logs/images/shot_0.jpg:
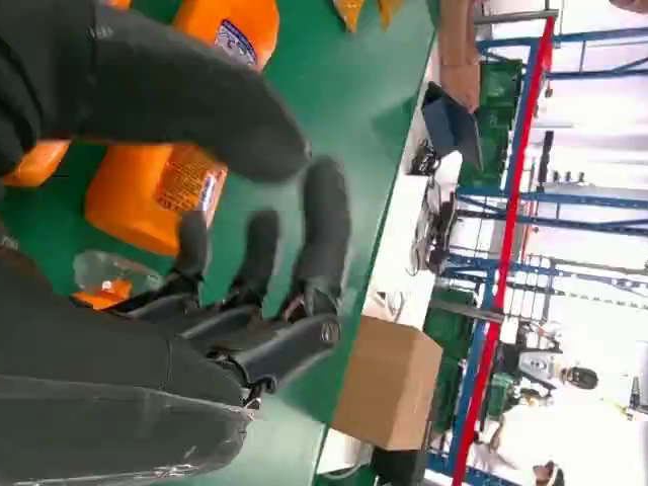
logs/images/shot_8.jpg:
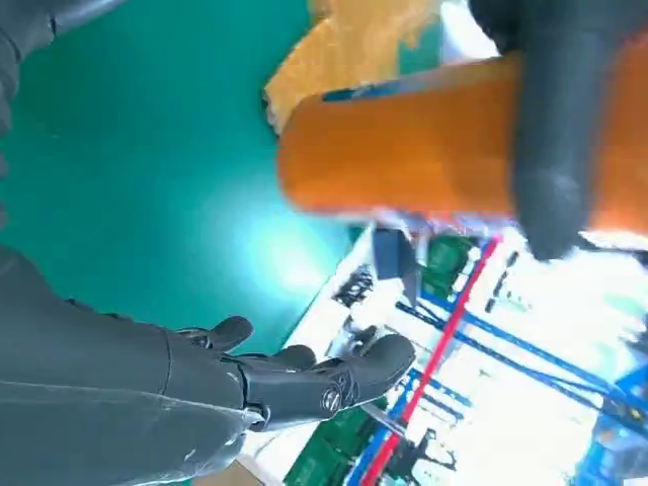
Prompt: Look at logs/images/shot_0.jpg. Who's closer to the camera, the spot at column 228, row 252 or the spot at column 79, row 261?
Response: Going with the spot at column 79, row 261.

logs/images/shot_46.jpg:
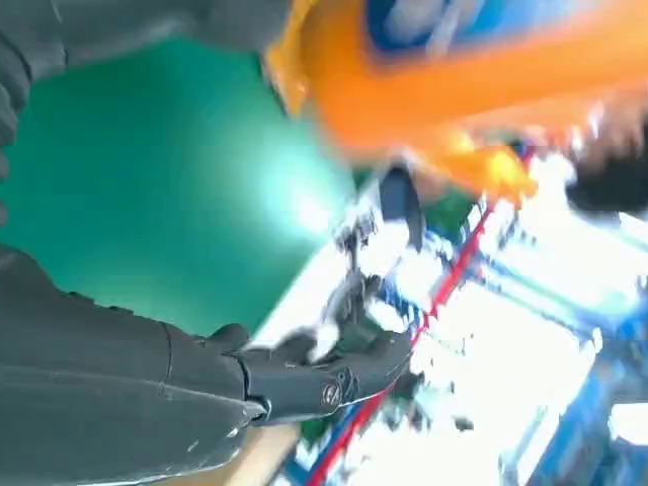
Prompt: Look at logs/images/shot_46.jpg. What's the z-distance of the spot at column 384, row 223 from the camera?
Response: Roughly 42.8 inches from the viewpoint.

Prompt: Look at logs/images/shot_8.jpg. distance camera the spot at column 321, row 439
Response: The spot at column 321, row 439 sits about 96.4 inches away.

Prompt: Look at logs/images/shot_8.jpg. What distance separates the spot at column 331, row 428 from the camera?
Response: Estimated at 97.1 inches.

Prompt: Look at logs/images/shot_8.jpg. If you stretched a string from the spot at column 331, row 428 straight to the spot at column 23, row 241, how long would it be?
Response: Estimated: 95.4 inches.

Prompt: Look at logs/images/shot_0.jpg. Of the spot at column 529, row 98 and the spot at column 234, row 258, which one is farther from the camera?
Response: My answer is the spot at column 529, row 98.

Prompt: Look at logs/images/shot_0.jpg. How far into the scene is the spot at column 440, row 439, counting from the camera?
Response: It's about 100.9 inches away.

